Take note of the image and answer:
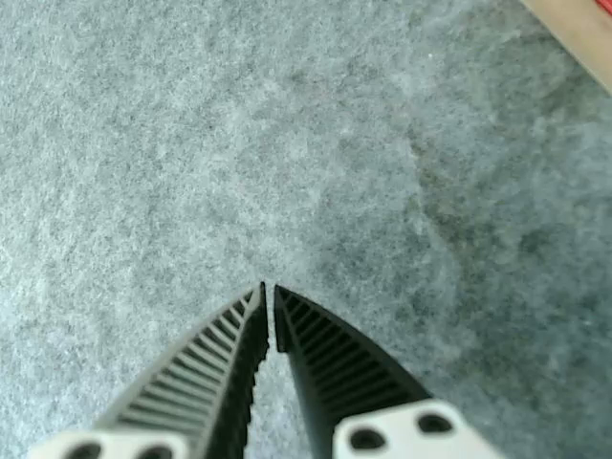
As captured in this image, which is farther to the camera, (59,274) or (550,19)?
(59,274)

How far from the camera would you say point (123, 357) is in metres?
0.177

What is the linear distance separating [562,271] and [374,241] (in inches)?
2.17

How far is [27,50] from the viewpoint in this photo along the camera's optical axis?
216 millimetres

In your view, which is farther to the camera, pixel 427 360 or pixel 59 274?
pixel 59 274

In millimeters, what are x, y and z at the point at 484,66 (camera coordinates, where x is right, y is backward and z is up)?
(59, -139, 51)

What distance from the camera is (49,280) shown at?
0.644ft

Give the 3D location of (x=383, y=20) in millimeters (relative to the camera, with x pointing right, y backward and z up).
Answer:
(30, -152, 71)

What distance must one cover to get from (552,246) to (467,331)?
0.116 feet

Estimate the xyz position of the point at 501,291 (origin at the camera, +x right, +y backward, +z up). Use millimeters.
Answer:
(61, -131, -20)

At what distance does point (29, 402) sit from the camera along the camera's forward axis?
196 mm

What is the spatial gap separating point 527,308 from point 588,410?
0.032 metres

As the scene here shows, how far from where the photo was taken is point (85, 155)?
195 mm

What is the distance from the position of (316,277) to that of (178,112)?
0.297ft

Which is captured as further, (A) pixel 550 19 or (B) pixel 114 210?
(B) pixel 114 210

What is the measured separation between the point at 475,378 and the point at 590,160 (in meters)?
0.072

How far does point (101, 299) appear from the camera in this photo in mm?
184

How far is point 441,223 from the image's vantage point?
139 mm

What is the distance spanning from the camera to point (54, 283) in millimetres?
195

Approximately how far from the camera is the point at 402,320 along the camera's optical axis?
0.461 ft

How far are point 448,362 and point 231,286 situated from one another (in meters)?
0.079
